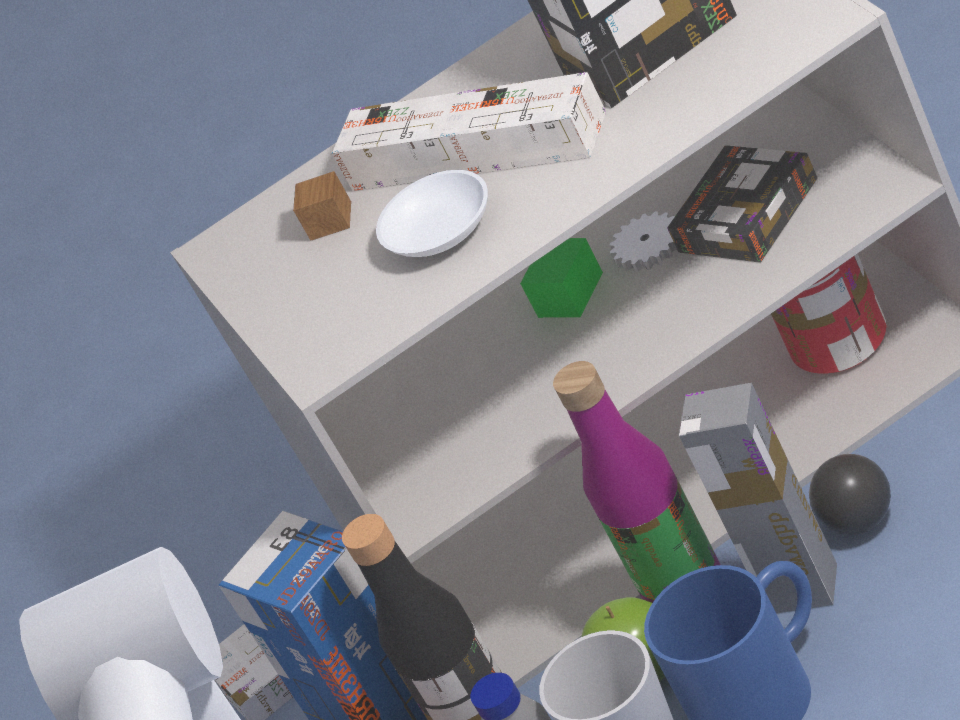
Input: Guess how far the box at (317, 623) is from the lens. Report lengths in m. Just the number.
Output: 1.93
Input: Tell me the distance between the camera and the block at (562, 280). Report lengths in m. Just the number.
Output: 2.06
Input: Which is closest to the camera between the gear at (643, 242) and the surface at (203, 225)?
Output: gear at (643, 242)
